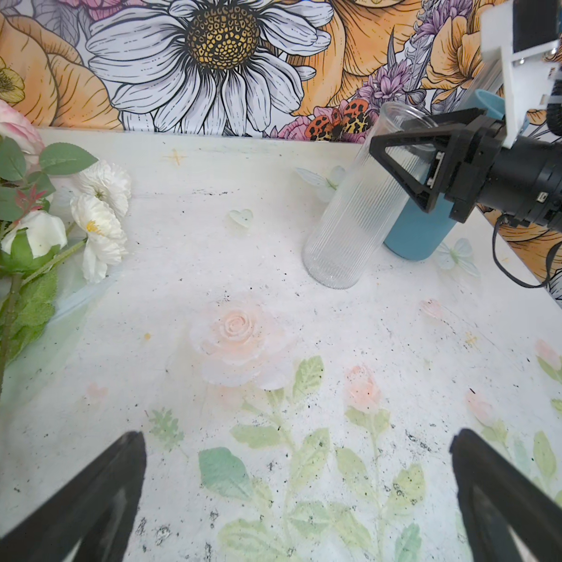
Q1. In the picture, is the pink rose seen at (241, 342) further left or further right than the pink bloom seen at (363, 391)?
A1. left

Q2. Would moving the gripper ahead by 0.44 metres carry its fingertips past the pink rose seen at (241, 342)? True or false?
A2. true

